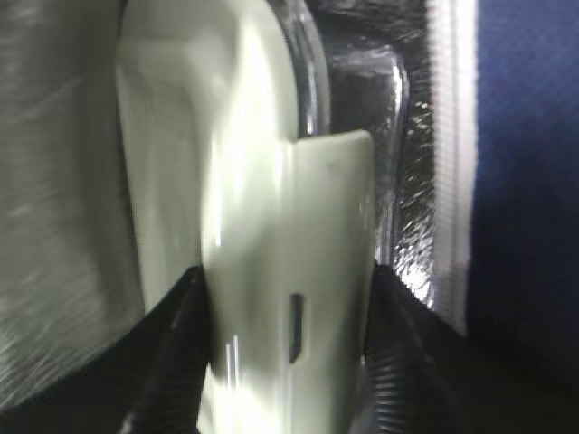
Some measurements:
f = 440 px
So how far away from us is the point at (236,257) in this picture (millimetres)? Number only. 91
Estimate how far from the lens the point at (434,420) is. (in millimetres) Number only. 65
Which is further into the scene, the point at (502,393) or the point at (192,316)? point at (192,316)
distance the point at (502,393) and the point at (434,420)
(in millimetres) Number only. 10
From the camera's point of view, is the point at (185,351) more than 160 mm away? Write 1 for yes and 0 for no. 0
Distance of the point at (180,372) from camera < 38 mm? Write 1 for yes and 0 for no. 0
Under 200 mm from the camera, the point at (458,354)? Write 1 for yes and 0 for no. 1
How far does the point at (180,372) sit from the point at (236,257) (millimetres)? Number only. 24
